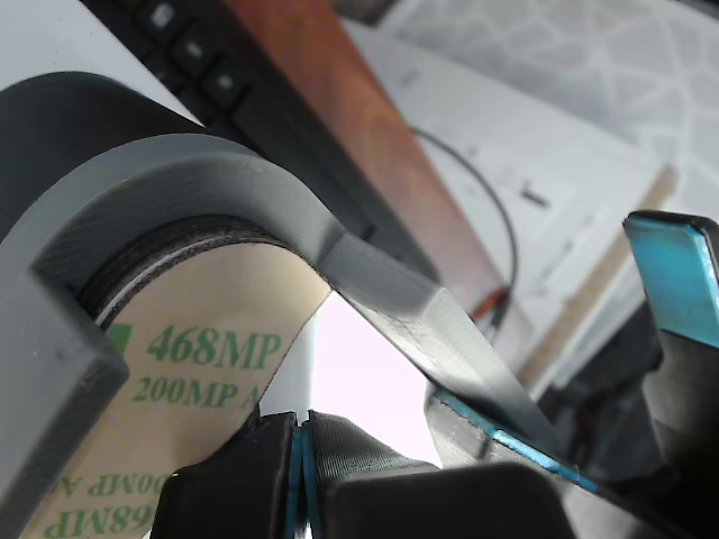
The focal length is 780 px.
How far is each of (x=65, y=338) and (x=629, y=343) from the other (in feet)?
6.82

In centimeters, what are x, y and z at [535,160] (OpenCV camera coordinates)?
(38.3, -29.9, 177.5)

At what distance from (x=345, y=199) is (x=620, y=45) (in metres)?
1.74

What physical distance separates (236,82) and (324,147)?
0.370 ft

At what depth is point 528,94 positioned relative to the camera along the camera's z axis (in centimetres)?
194.0

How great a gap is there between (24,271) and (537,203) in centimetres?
167.0

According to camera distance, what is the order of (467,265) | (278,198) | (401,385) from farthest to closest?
(467,265)
(401,385)
(278,198)

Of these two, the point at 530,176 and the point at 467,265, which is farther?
the point at 530,176

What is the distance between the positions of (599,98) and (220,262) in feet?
6.80

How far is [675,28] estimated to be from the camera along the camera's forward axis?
82.36 inches

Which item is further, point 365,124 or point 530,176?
point 530,176

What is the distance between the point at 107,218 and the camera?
0.09 meters

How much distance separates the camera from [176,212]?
100 millimetres

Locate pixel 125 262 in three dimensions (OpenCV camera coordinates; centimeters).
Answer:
(-3.2, -0.3, 9.5)

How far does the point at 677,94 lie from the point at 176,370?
2.19 meters

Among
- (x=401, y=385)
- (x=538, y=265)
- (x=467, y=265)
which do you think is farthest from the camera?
(x=538, y=265)

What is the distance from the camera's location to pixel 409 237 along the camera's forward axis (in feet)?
2.35

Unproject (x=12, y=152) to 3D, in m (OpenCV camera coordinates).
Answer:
(-0.056, -0.021, 0.107)

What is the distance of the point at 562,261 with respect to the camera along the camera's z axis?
1.61 metres

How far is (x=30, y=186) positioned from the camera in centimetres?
10.0

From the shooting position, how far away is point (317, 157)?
1.909ft

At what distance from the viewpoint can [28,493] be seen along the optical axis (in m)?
0.07
